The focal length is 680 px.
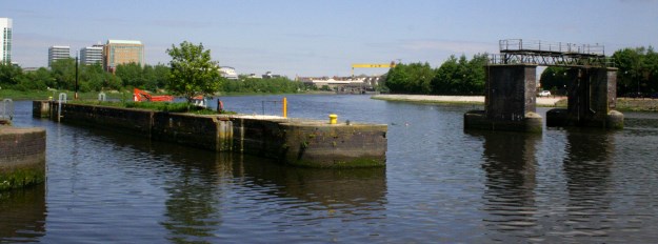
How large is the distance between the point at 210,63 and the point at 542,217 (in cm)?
3891

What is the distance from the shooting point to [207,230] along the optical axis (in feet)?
71.7

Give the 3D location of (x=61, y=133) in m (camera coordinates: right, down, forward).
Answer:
(-25.19, 1.04, 64.50)

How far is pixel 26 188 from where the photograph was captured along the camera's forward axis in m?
28.1

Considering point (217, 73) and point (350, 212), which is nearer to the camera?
point (350, 212)

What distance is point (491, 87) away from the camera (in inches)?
2628

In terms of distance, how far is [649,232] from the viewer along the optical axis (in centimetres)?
2222

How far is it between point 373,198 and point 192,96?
33315 millimetres

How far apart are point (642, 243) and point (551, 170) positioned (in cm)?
1751

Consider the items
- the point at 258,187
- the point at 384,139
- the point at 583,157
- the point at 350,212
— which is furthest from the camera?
the point at 583,157

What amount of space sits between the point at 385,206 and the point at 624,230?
8475 millimetres

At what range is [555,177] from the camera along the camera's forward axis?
35219mm

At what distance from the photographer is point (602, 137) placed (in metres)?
61.2

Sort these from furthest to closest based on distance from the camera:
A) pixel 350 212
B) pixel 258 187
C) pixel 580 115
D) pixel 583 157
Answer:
1. pixel 580 115
2. pixel 583 157
3. pixel 258 187
4. pixel 350 212

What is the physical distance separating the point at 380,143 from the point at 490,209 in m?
11.6

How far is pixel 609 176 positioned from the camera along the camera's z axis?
35.4 metres

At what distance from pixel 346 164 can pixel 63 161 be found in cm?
1699

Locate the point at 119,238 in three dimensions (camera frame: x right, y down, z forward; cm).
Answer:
(-630, 350, 2058)

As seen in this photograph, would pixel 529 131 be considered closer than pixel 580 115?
Yes

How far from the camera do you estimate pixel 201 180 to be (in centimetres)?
3306

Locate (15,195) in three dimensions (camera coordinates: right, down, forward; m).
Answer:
(-12.33, 2.87, 26.91)

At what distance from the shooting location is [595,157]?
44.8 m

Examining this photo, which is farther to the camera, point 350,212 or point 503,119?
point 503,119
